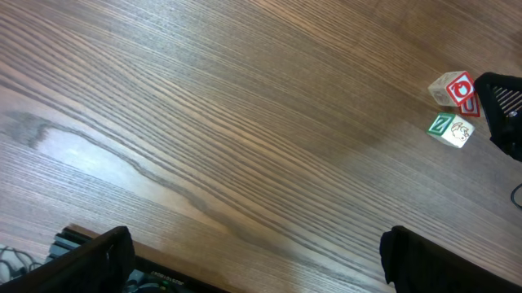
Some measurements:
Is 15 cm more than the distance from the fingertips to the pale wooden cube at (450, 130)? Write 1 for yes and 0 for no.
0
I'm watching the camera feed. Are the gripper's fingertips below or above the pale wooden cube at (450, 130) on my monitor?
below
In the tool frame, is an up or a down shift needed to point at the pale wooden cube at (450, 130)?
down
